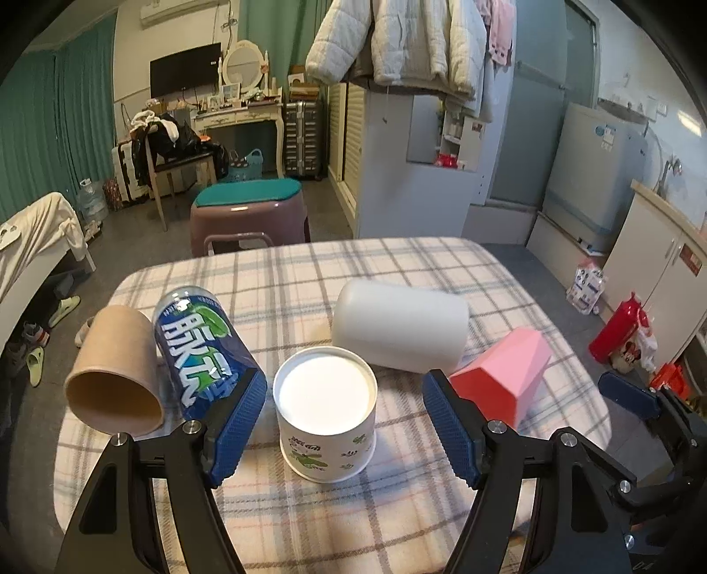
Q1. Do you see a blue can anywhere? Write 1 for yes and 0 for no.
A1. 1

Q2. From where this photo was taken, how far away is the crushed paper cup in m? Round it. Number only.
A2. no crushed paper cup visible

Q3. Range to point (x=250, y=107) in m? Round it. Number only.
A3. 1.62

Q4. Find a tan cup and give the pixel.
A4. (x=115, y=371)

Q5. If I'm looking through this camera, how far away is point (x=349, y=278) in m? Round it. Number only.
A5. 0.33

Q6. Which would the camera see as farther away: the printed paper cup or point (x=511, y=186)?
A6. point (x=511, y=186)

